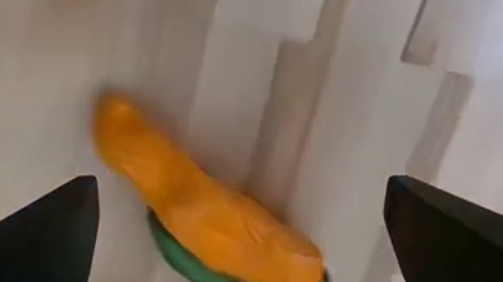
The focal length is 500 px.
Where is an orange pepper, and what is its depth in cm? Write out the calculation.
Position in the image: (215, 220)
Edge pixels: (175, 238), (218, 182)
Apparent size = sqrt((218 - 175)**2 + (238 - 182)**2) = 71 px
Real size ~ 2.7 cm
Depth = focal length * real size / apparent size = 500 * 2.7 / 71 = 19.0 cm
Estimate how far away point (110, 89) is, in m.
0.197
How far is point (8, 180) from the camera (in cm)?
20.2
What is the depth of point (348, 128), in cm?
22.6
